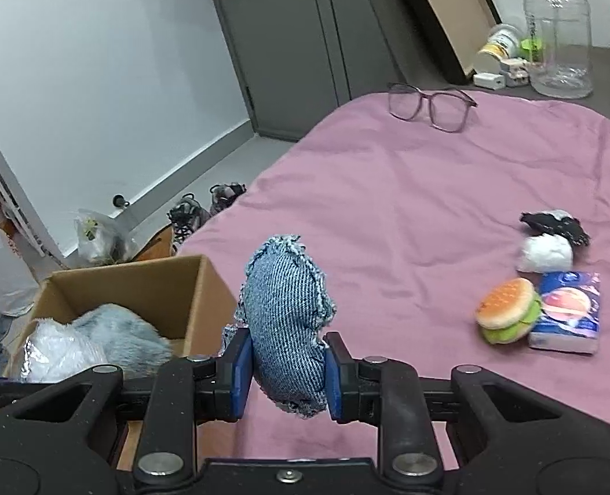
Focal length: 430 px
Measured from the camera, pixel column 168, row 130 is 142 centimeters away.
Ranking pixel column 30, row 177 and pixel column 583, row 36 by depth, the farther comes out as pixel column 30, row 177.
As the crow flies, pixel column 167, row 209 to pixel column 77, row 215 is 32 centimeters.
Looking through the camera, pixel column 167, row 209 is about 143 centimeters away.
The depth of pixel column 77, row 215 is 124 centimeters.
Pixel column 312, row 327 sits 13 centimeters from the camera.
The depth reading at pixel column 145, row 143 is 136 centimeters.
